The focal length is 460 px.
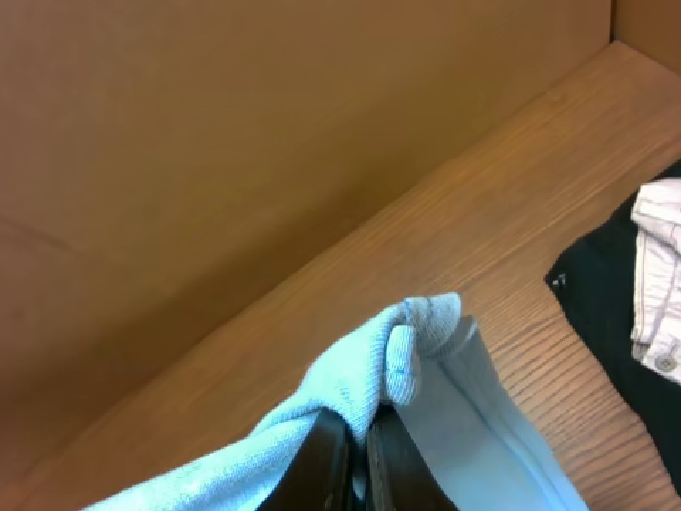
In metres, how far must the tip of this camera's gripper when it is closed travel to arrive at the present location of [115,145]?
0.407

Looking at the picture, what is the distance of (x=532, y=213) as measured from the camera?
55.8 centimetres

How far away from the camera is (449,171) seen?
2.093ft

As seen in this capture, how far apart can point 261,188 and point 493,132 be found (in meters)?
0.332

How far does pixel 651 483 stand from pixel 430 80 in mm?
461

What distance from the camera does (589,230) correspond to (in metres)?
0.518

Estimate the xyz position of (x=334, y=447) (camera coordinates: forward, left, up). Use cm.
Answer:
(6.9, 0.1, -2.9)

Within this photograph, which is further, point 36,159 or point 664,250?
point 664,250

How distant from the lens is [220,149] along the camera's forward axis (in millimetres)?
472

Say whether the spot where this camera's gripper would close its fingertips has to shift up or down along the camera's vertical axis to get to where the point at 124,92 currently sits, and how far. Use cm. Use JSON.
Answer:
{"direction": "up", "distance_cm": 17.1}

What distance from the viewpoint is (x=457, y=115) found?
0.587 m

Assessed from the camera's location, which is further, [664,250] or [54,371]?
[54,371]

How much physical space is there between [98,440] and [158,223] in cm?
41.2

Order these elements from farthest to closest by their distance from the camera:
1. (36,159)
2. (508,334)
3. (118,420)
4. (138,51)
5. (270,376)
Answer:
(118,420) > (270,376) > (508,334) > (36,159) > (138,51)

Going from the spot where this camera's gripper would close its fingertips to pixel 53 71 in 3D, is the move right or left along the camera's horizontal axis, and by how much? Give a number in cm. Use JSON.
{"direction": "left", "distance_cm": 22.2}

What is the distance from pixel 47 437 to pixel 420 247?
2.046ft

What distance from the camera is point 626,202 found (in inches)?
19.38

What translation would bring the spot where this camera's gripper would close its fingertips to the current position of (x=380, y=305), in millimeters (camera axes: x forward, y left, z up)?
(500, -49, -31)

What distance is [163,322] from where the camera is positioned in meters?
0.633

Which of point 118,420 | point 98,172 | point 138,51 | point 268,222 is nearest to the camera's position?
point 138,51

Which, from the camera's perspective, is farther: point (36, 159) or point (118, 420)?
point (118, 420)

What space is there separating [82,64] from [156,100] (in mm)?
61

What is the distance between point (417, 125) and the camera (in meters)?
0.570

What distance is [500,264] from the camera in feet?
1.801

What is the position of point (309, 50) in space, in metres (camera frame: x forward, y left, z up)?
(0.434, 0.028, 0.194)

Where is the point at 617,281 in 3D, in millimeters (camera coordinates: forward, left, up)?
(458, -284, -27)

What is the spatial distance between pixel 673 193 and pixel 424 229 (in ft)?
0.919
